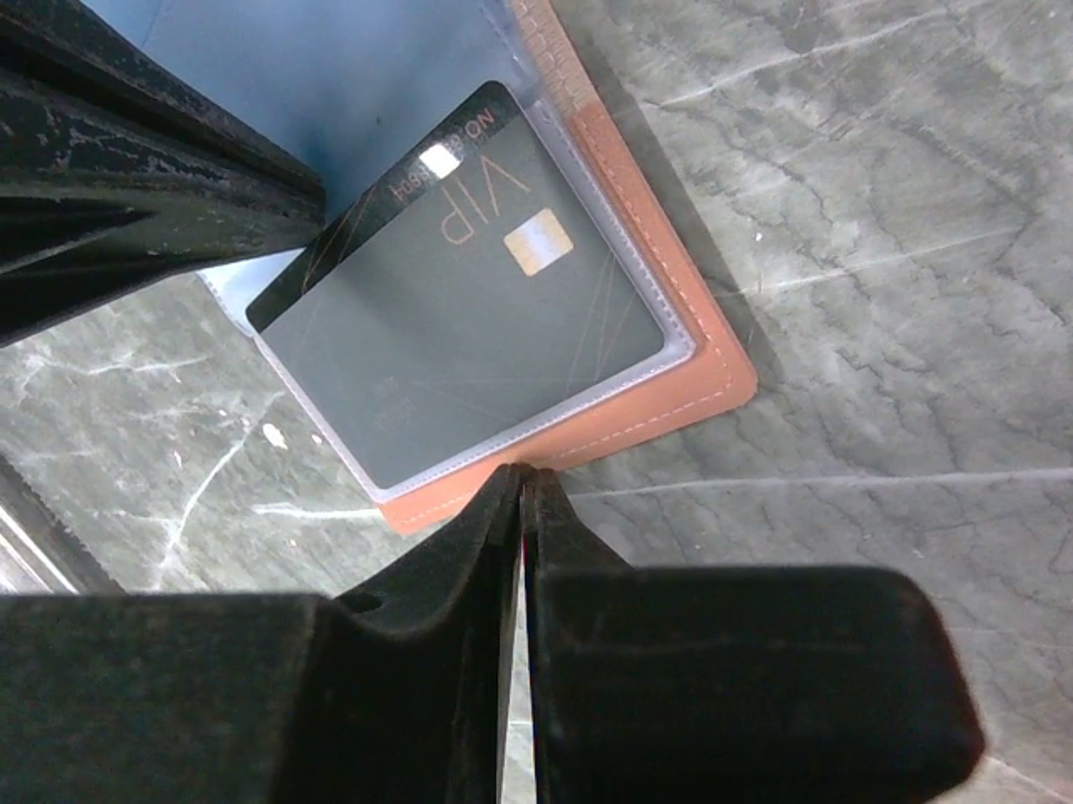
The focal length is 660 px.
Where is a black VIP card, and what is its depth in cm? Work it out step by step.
Position in the image: (466, 300)
Edge pixels: (369, 191), (525, 430)
Apparent size = sqrt((525 - 369)^2 + (430 - 191)^2) = 285 px
Physical size: about 5.8 cm
Distance = focal length * physical size / apparent size = 660 * 5.8 / 285 = 13.4 cm
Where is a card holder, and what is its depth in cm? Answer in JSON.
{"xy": [404, 62], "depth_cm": 11.7}
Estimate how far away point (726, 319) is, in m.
0.120
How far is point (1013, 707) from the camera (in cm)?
13.0
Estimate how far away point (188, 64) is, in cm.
13.7
